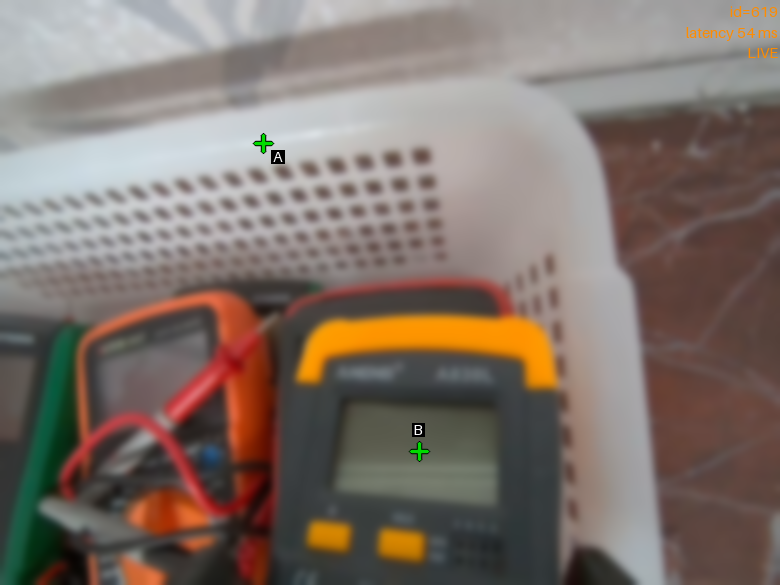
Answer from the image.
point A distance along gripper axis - 9.6 cm
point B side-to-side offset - right by 0.5 cm
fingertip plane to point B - 1.6 cm
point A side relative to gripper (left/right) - left
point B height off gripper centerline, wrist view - up by 1.6 cm
